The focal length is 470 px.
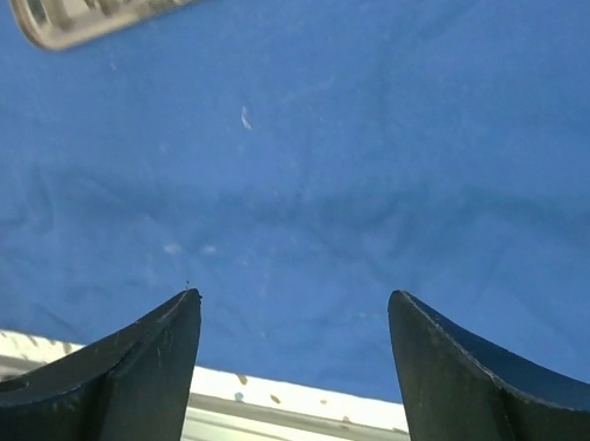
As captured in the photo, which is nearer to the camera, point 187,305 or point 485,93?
point 187,305

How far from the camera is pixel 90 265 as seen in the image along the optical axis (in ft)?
1.566

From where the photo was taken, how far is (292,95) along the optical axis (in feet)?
1.052

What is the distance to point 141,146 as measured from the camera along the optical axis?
0.393 metres

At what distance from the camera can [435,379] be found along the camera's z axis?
0.097 meters

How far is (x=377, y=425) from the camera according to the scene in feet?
1.274

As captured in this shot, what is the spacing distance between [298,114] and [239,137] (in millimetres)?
52

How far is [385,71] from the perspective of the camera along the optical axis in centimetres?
28.9

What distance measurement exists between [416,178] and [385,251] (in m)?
0.058

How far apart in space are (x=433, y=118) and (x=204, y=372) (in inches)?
12.96

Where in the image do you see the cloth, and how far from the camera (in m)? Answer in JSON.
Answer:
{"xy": [383, 128], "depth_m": 0.302}

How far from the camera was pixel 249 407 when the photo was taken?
0.452m

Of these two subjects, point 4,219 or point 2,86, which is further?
point 4,219

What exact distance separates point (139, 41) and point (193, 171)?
0.345 feet

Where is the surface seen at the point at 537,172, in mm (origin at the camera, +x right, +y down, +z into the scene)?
(143, -28, 271)

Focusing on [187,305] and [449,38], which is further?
[449,38]

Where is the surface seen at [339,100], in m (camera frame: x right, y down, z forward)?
(0.029, -0.079, 0.308)

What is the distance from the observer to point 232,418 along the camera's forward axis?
1.529 feet
